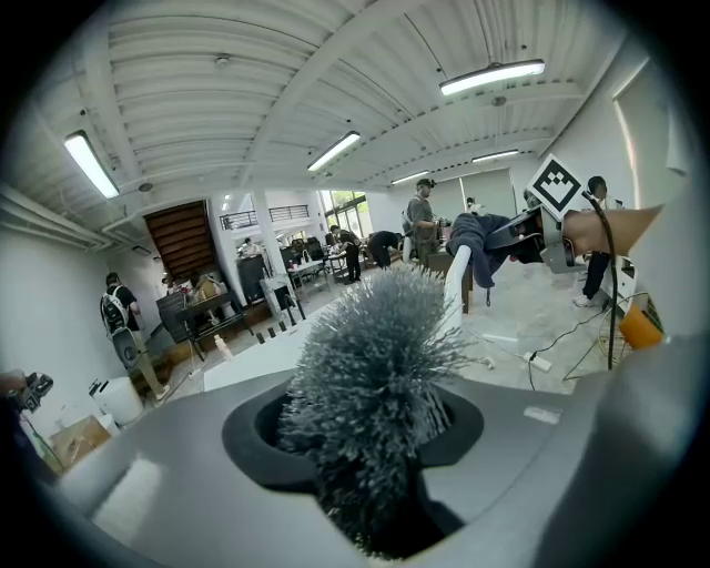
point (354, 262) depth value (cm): 432.4
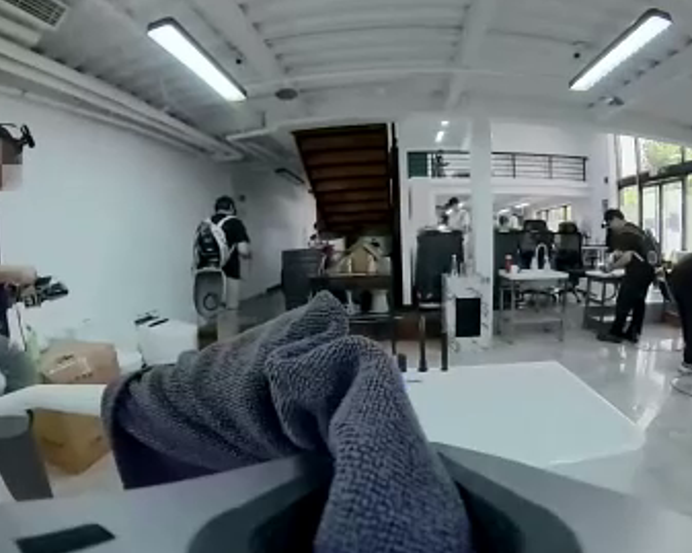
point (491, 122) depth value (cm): 326.2
